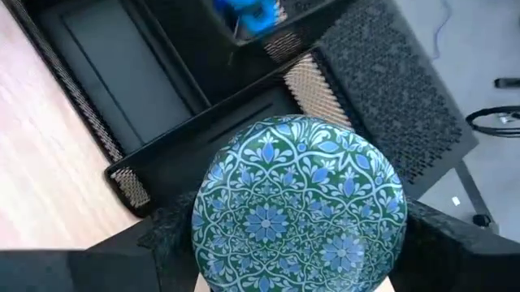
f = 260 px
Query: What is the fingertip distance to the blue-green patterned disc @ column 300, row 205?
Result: 3.9 centimetres
